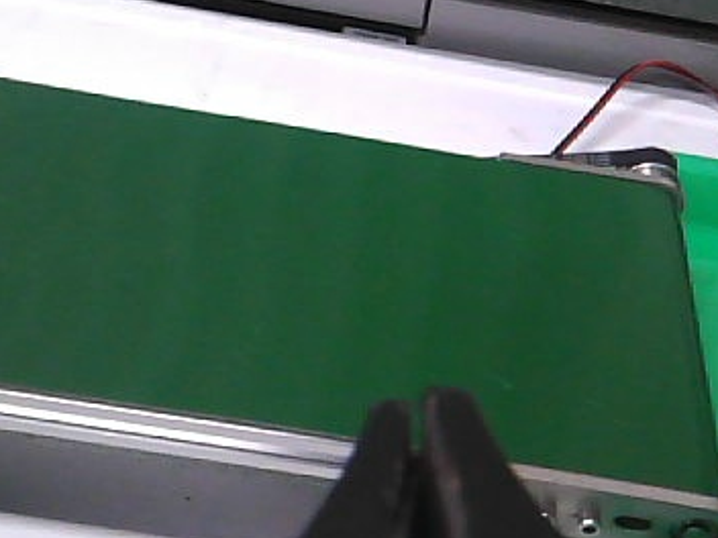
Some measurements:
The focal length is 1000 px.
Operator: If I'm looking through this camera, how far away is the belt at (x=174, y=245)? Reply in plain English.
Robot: 360 millimetres.
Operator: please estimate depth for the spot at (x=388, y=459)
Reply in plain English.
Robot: It's roughly 96 millimetres from the lens.
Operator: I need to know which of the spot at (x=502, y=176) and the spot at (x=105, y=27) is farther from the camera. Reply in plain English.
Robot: The spot at (x=105, y=27) is the farther one.
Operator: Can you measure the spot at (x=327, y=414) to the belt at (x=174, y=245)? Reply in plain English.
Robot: Approximately 88 millimetres.
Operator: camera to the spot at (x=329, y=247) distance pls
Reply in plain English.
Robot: Its depth is about 367 millimetres.
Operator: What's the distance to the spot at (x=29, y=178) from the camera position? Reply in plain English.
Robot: About 375 millimetres from the camera.
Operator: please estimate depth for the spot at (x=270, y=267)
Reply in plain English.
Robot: 357 millimetres.
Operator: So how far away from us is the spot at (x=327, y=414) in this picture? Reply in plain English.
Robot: It's roughly 318 millimetres from the lens.
